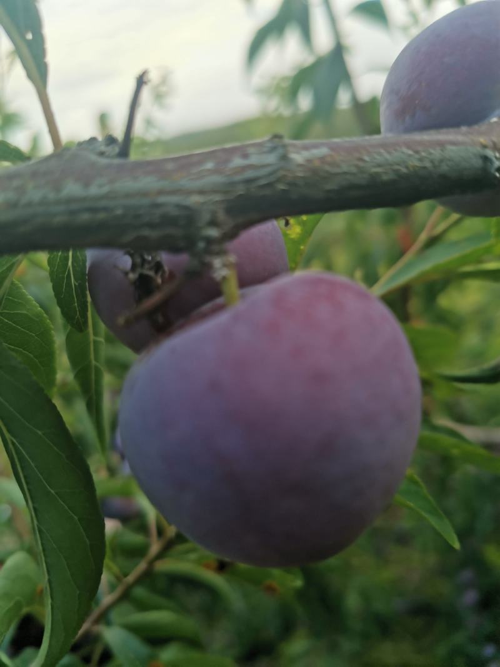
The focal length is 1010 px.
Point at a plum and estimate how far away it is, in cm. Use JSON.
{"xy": [276, 421], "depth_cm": 15.0}
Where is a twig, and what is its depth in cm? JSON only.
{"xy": [128, 582], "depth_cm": 27.2}
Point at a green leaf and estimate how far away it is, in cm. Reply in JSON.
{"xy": [90, 369], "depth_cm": 21.3}
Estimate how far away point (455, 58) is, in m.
0.195
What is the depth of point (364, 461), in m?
0.154
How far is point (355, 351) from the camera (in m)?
0.154
